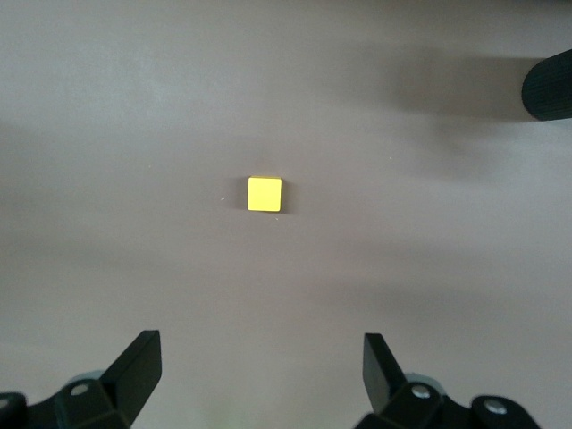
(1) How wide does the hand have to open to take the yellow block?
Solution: 49 millimeters
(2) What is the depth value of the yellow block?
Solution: 525 millimeters
